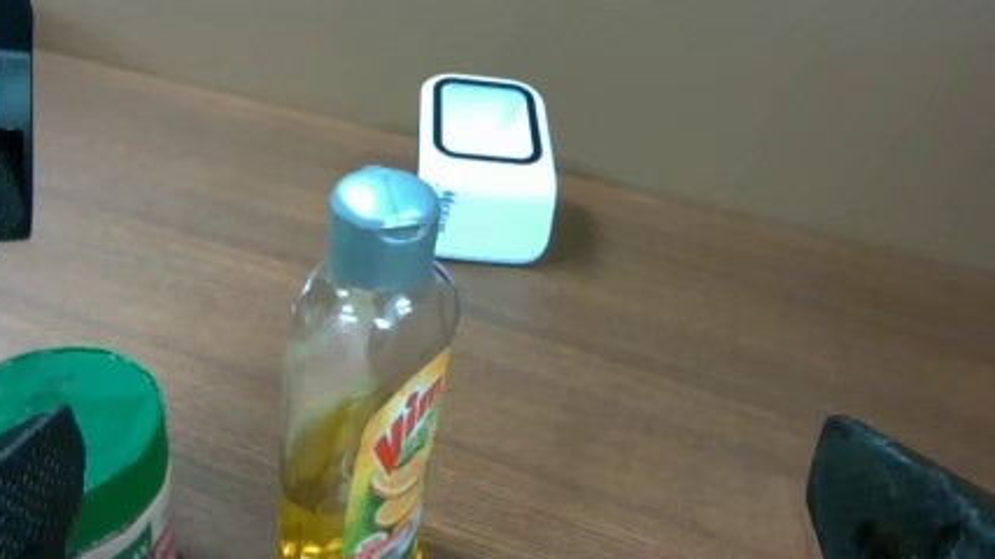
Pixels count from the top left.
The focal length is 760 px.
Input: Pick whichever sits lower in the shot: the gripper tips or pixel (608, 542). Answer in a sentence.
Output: Pixel (608, 542) is lower in the shot.
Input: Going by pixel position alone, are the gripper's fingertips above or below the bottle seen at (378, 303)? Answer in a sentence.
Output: The gripper's fingertips appear below the bottle seen at (378, 303) in the photo.
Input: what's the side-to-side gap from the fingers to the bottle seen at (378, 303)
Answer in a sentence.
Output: In the left-right direction, the bottle is displaced from the claw by 2 cm to the left.
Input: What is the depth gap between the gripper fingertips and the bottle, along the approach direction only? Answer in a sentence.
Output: Looking down the gripper's axis, the fingertips are behind the bottle by 10 cm.
